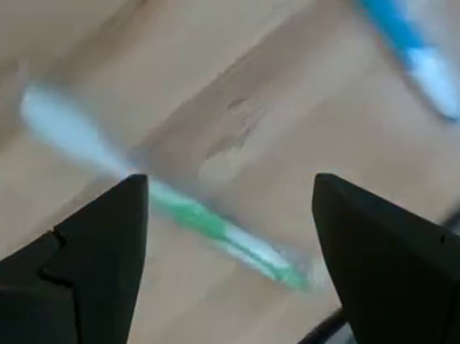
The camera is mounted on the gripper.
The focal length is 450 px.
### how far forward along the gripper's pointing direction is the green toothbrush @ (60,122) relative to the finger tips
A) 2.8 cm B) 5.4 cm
B

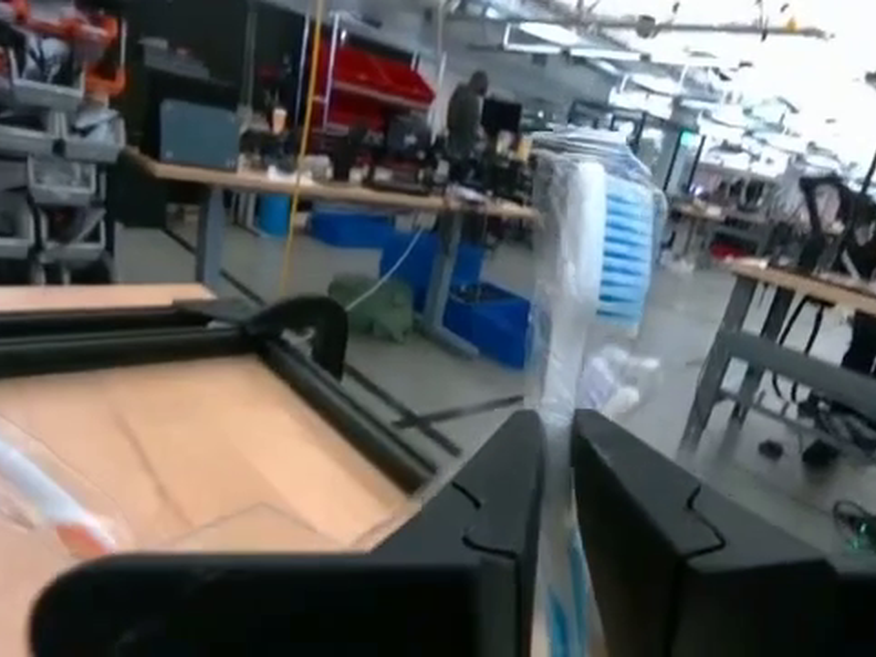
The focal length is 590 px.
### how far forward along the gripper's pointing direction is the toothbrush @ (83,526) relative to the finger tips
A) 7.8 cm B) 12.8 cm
B

